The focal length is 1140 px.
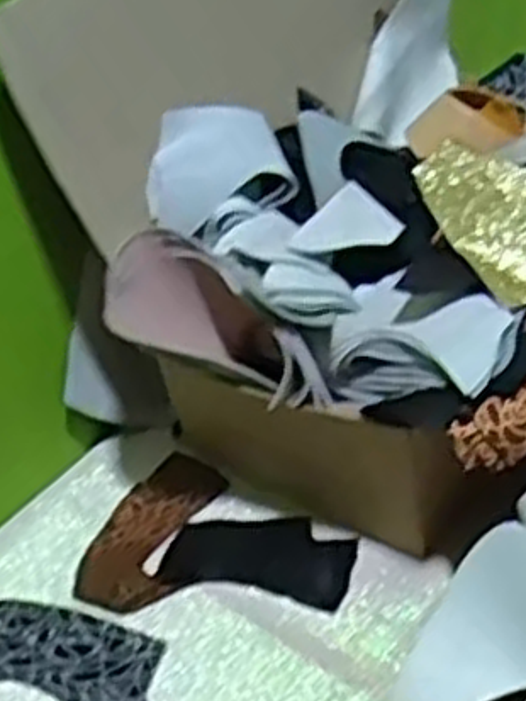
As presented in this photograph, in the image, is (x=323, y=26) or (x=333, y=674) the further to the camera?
(x=323, y=26)

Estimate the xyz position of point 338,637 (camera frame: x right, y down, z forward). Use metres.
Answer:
(0.043, 0.167, 0.653)

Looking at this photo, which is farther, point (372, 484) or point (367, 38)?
point (367, 38)

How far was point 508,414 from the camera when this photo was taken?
59.4 centimetres

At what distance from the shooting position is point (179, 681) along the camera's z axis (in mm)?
650

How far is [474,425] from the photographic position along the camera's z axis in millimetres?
594

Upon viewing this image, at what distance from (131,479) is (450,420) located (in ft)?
0.84

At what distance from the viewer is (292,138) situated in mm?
769

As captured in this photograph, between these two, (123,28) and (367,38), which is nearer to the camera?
(123,28)

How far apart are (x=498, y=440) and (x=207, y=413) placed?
0.20 metres

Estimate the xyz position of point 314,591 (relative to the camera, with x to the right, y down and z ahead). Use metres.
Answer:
(0.031, 0.144, 0.674)

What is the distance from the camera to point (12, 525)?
763 mm

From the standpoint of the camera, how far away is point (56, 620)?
2.285 ft

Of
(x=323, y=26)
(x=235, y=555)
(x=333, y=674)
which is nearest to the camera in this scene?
(x=333, y=674)

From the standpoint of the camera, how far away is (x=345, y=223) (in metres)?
0.69

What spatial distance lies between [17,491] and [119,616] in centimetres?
11.5

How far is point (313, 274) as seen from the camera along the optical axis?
660 mm

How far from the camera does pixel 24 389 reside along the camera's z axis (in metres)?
0.73

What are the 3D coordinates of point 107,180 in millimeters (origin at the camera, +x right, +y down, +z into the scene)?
(-87, -95, 685)

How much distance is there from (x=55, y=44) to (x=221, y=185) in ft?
0.40

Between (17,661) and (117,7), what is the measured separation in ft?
1.23

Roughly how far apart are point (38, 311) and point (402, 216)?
0.754ft

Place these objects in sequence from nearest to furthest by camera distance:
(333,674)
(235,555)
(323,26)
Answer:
(333,674) < (235,555) < (323,26)
